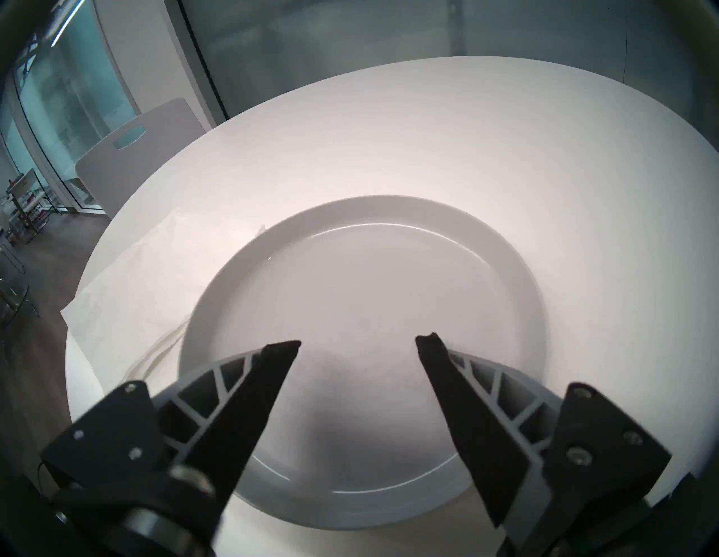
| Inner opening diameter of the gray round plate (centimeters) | 18 |
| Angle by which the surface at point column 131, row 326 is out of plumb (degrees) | 89 |
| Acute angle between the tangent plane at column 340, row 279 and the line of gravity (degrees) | 89 |
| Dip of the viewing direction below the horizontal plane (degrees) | 48 |
